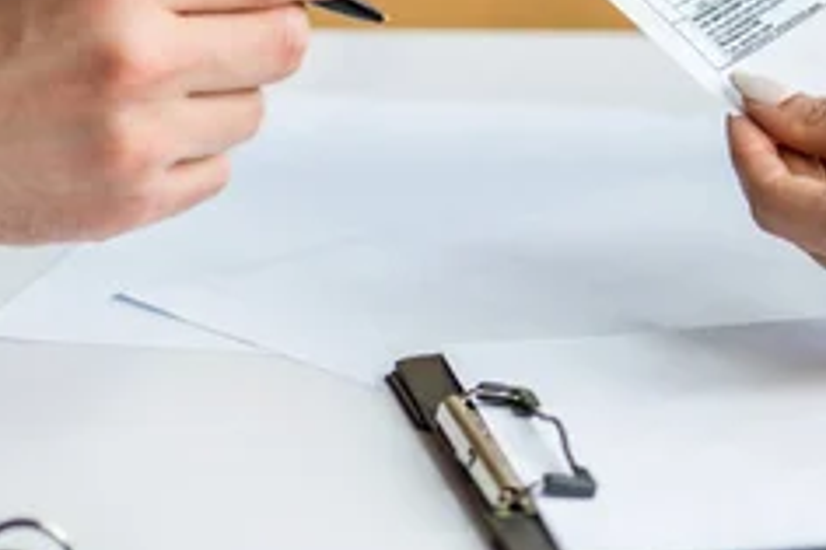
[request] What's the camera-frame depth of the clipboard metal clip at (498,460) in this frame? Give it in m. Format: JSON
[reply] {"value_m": 1.111}
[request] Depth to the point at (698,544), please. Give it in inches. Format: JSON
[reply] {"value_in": 41.8}
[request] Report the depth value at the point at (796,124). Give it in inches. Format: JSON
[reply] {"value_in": 48.6}
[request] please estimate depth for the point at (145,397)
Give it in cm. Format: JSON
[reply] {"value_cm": 119.9}
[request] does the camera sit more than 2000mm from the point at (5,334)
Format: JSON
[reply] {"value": false}
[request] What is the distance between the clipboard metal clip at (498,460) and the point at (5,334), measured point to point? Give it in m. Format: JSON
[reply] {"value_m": 0.232}
